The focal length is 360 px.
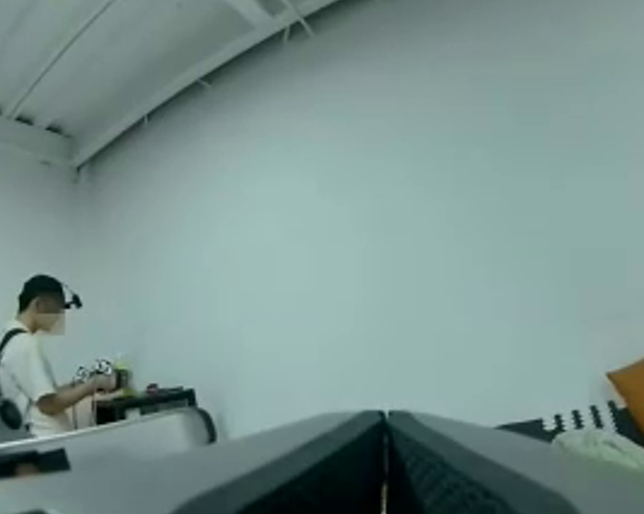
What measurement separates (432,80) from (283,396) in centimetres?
157.6

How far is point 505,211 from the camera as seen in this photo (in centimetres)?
124.3

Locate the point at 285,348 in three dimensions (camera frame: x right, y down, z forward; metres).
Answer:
(-0.171, 0.420, 1.677)

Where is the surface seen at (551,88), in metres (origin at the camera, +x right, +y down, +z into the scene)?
(0.886, -0.673, 1.167)

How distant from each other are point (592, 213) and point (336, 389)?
1251 mm

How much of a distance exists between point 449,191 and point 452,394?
2.614ft

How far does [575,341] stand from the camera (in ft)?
3.563

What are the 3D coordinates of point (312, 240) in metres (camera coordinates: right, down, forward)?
(-0.045, -0.076, 1.649)

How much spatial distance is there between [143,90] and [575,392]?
8.868 feet

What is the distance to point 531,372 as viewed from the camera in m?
1.156

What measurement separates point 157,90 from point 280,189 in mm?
1042

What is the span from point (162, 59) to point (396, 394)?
220.4 centimetres

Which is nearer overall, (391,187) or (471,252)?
(471,252)

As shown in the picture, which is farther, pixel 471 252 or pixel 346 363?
pixel 346 363

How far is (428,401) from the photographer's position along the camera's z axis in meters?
1.339

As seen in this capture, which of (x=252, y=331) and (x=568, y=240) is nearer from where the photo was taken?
(x=568, y=240)

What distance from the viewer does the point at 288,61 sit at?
181.3cm

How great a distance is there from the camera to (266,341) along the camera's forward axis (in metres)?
1.735

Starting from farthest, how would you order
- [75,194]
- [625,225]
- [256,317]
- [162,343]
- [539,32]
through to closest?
[75,194] → [162,343] → [256,317] → [539,32] → [625,225]

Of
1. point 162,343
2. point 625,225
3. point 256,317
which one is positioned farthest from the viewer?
point 162,343

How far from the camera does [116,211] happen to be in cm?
245.1

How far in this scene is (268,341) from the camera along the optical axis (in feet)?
5.668

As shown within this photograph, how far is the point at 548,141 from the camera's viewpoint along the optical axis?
3.834ft
